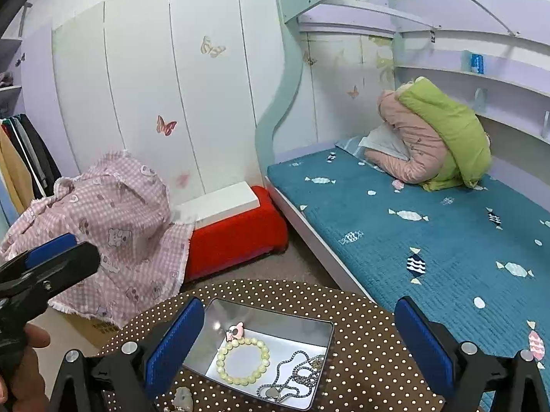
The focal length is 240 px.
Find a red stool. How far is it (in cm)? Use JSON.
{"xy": [233, 240], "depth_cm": 124.8}
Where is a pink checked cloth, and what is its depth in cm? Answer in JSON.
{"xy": [115, 206], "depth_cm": 73.4}
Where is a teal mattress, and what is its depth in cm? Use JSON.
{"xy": [484, 260], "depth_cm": 64.7}
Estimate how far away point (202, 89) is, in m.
1.069
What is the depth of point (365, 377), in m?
0.224
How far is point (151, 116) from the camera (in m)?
1.023
